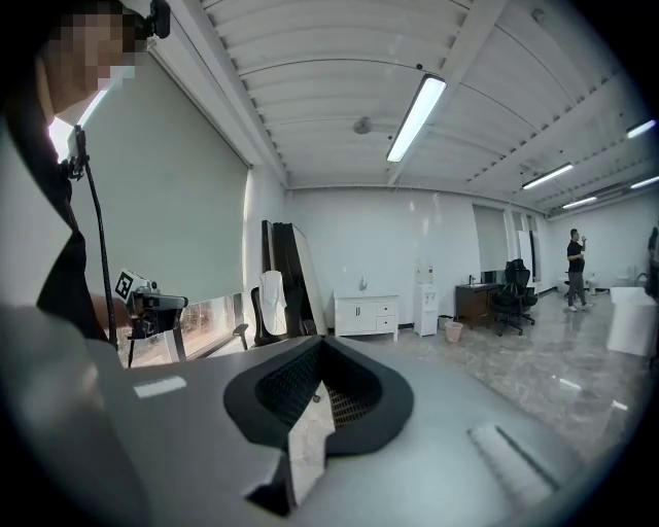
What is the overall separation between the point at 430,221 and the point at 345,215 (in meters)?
1.77

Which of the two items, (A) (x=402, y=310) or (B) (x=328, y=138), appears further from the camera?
(A) (x=402, y=310)

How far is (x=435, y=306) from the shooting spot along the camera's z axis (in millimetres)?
2210

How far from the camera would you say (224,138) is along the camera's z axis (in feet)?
4.07

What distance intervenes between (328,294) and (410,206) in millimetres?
2372

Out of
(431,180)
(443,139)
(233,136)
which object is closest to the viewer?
(233,136)

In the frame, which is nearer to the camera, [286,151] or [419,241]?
[286,151]

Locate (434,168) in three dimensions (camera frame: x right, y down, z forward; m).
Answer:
(2.011, -1.661, 2.261)

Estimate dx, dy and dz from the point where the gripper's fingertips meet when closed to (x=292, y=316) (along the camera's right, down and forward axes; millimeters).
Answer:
(-310, 532, 1392)

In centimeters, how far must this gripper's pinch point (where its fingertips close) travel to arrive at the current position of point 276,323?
152.7

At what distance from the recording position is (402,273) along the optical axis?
2731 millimetres

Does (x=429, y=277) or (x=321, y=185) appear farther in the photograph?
(x=321, y=185)

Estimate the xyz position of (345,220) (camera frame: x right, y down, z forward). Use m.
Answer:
(0.398, -0.716, 2.858)

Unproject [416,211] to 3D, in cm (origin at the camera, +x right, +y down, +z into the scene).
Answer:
(185.0, -95.0, 278.0)

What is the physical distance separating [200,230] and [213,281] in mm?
492

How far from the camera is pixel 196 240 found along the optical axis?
1076mm

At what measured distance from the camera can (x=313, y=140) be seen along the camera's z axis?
1851 millimetres

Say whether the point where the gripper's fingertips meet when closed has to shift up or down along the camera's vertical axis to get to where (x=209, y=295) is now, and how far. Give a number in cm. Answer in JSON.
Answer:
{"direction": "down", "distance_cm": 28.7}

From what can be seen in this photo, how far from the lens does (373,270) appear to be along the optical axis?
2.77 m

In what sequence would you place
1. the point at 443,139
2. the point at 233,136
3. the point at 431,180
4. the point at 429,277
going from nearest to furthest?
the point at 233,136 → the point at 443,139 → the point at 429,277 → the point at 431,180

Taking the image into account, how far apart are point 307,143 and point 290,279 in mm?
1879

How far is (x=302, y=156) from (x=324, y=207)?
1.01m

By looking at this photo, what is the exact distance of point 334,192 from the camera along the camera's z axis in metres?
2.90

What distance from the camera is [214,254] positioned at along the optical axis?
4.308 ft

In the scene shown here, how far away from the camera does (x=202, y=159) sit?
103.0 cm

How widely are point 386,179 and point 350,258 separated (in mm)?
1683

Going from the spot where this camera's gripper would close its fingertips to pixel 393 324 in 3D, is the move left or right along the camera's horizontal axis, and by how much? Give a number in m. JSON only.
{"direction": "right", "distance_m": 1.109}
